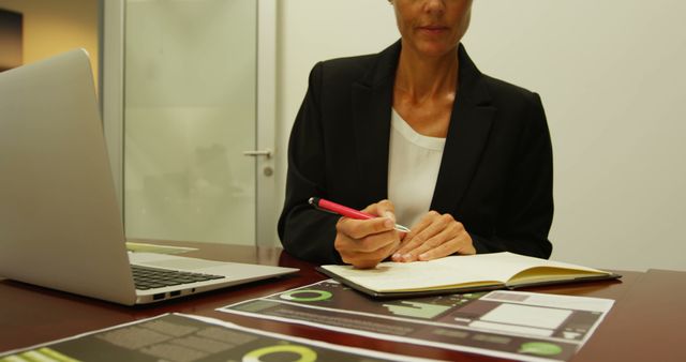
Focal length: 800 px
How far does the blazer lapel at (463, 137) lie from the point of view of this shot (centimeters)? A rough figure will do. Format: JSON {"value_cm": 129}
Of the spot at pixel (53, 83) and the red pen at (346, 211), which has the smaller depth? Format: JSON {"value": "spot at pixel (53, 83)"}
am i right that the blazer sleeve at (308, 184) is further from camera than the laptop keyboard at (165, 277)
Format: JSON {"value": true}
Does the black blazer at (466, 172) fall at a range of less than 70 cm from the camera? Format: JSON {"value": false}
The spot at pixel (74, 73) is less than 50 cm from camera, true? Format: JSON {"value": false}
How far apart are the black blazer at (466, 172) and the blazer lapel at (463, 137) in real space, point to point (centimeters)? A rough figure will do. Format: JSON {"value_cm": 6}
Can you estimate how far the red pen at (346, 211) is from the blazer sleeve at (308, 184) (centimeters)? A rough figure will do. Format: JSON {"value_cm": 30}
